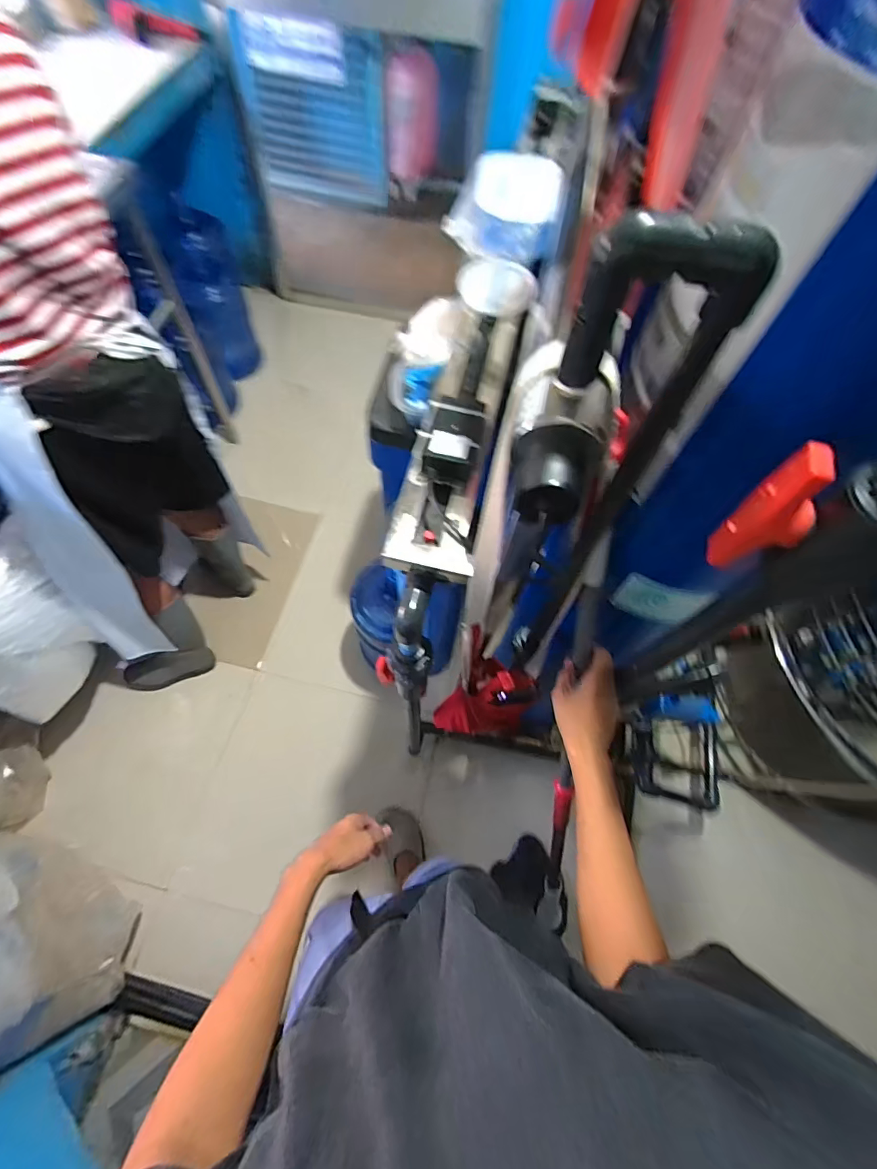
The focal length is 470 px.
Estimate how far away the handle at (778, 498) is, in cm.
30.3
